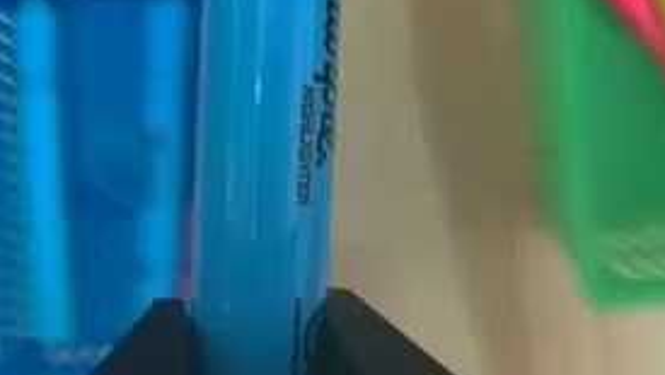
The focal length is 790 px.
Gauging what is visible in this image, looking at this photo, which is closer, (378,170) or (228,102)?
(228,102)

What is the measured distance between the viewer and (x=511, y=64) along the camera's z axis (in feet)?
0.97

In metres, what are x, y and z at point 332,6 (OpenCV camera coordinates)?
(0.000, -0.021, 0.094)

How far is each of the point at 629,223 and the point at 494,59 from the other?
75 mm

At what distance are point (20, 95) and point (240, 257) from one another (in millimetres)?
198

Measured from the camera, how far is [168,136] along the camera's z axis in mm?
265

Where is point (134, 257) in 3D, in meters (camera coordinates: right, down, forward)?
(-0.071, 0.025, 0.273)

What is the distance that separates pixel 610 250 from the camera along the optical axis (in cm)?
28.1

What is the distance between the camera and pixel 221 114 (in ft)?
0.30

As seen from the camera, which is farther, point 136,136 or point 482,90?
point 482,90

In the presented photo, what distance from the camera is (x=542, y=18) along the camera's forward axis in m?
0.27

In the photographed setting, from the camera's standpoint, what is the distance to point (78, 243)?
0.904 ft

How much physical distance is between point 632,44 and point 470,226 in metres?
0.08

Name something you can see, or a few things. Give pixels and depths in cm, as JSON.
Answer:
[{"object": "light blue marker", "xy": [262, 119], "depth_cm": 9.0}]

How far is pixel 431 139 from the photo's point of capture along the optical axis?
0.30 m

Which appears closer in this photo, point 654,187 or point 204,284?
point 204,284

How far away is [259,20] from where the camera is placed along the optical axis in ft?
0.29

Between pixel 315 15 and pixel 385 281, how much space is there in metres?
0.21
